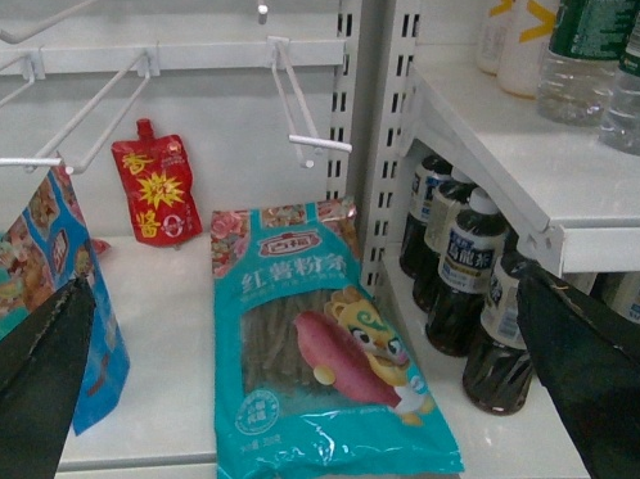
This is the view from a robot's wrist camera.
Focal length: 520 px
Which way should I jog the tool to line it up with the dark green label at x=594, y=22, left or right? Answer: Right
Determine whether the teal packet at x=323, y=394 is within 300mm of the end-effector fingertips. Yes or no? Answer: No
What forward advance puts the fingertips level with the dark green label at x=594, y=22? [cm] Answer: Around 35.3cm
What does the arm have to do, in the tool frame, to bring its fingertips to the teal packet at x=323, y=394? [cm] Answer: 5.3cm right, 32.4cm down, 22.5cm forward
